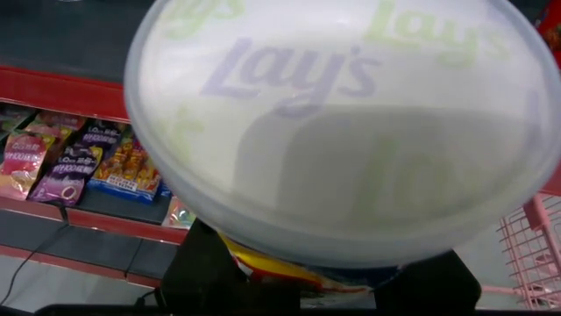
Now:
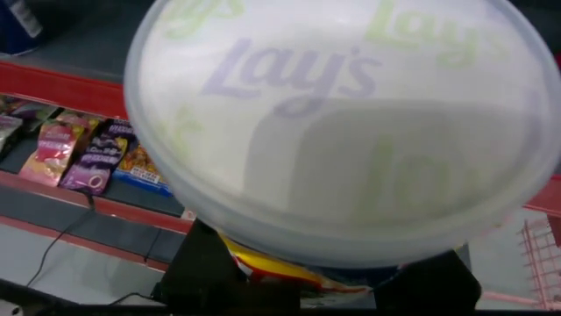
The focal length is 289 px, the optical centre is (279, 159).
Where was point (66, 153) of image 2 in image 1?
[35, 164]
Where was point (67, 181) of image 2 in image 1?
[37, 193]
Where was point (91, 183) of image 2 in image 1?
[64, 195]
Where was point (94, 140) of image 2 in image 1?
[66, 150]
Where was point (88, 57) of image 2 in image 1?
[56, 53]
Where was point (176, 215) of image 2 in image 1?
[157, 223]
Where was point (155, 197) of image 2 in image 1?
[133, 206]
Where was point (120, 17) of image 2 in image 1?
[90, 14]
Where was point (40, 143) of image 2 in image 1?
[7, 155]
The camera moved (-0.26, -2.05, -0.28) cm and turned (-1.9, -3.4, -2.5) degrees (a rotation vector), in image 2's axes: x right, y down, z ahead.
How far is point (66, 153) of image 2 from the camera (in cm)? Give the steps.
Match in image 1: (35, 164)
Lens distortion: small
Without the rotation = (35, 164) rotated by (1.9, 3.4, 2.5) degrees = (63, 145)
Parallax in y = 145 − 153 = -8 px, too small to triangulate
Depth ≈ 72.5 cm
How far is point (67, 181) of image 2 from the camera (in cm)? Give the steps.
Match in image 1: (37, 193)
Lens distortion: small
Without the rotation = (37, 193) rotated by (1.9, 3.4, 2.5) degrees = (64, 172)
Parallax in y = 172 − 181 = -9 px, too small to triangulate
Depth ≈ 70.1 cm
